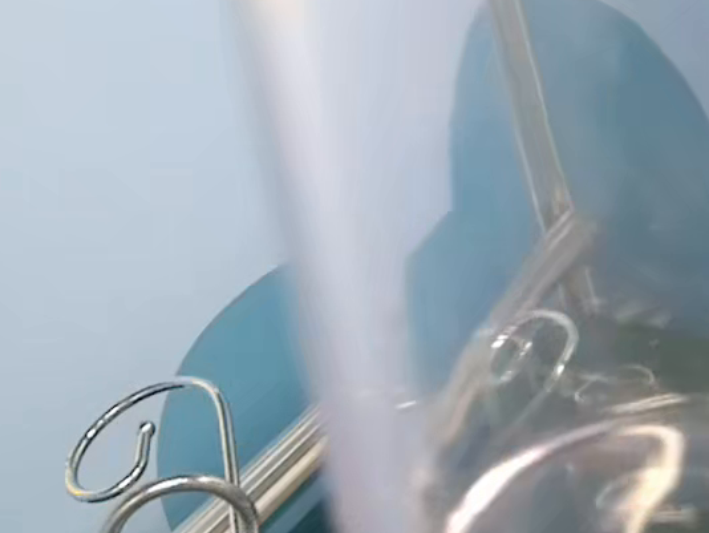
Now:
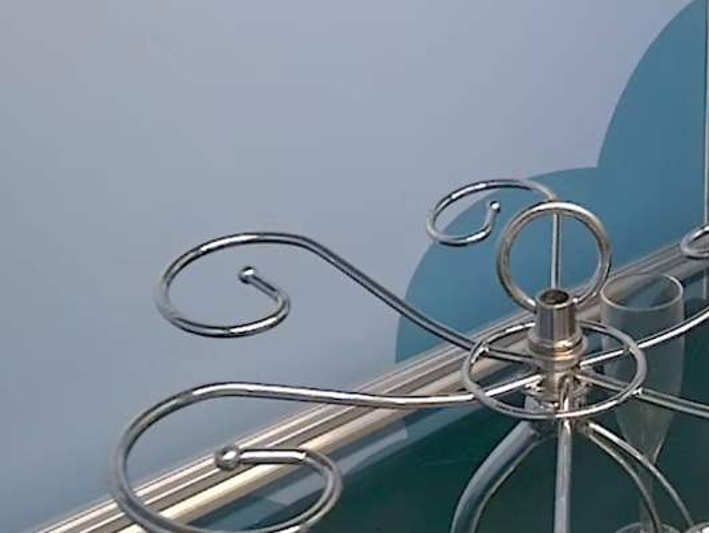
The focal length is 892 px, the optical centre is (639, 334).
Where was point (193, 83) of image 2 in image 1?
out of view
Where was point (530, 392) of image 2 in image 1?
out of view
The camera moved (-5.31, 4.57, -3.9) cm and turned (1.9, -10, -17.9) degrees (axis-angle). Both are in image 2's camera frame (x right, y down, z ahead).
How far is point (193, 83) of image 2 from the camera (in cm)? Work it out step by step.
Same point in image 1: out of view, so can't triangulate
Estimated depth ≈ 58.2 cm
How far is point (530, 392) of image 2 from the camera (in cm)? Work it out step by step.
Same point in image 1: out of view, so can't triangulate
Estimated depth ≈ 27.3 cm
